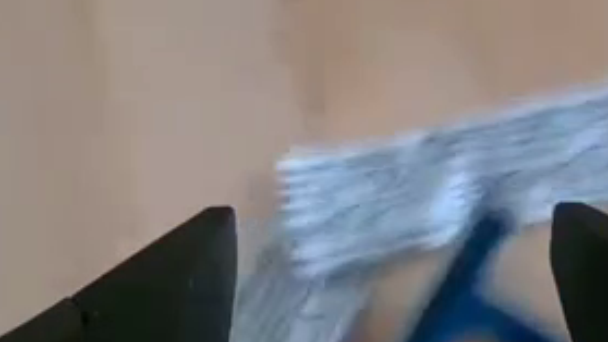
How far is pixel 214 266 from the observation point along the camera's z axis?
0.302 feet

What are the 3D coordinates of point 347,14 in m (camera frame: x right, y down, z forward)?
(0.011, -0.039, 0.174)

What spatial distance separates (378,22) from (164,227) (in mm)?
70

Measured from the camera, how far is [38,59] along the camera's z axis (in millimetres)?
189

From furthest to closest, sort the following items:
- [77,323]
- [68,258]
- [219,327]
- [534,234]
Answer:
[68,258] → [534,234] → [219,327] → [77,323]

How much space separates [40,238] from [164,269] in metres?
0.100

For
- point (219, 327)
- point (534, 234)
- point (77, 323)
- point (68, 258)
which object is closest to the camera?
point (77, 323)

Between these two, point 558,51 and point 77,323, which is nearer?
point 77,323

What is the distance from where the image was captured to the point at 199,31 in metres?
0.181

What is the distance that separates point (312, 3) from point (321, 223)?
0.188ft

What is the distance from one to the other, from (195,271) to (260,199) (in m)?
0.078

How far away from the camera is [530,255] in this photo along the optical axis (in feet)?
0.480

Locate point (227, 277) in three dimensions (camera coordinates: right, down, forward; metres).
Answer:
(-0.010, 0.015, 0.101)

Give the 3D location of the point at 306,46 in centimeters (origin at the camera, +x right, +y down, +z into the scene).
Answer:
(0.1, -3.1, 17.3)

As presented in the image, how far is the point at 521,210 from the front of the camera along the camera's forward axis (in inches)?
5.88

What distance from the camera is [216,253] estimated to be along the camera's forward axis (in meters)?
0.093

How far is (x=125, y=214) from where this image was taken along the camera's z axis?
0.554 ft

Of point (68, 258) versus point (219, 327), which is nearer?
point (219, 327)

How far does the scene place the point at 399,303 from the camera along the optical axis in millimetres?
149

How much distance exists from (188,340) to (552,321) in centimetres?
8.6

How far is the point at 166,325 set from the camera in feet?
0.249

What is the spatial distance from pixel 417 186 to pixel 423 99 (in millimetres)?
21
